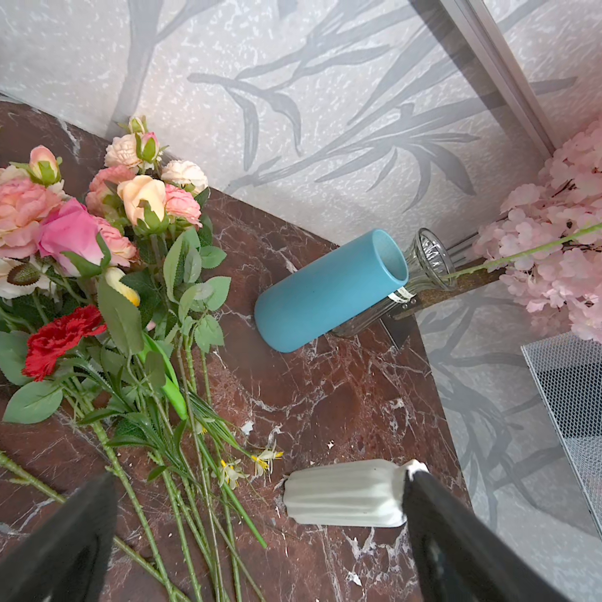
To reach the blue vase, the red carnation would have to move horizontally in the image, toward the right.
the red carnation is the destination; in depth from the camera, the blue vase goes closer
